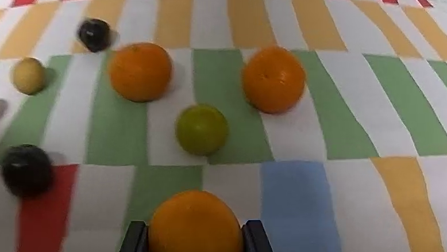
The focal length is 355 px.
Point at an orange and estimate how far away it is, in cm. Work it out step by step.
Position in the image: (197, 241)
Edge pixels: (148, 242), (242, 242)
Apparent size = 242 - 148 = 94 px
Actual size ≈ 2.9 cm
Distance from the camera = focal length × actual size / apparent size = 355 × 2.9 / 94 = 11.0 cm
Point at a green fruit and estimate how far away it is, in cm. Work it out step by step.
Position in the image: (201, 130)
Edge pixels: (175, 127), (229, 133)
Apparent size = √((229 - 175)² + (133 - 127)²) = 54 px
Actual size ≈ 3.0 cm
Distance from the camera = focal length × actual size / apparent size = 355 × 3.0 / 54 = 19.7 cm
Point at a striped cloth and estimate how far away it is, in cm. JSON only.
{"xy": [419, 115], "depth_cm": 22.8}
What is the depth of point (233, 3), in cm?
33.2
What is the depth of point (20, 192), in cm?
17.1
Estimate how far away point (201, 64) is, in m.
0.26
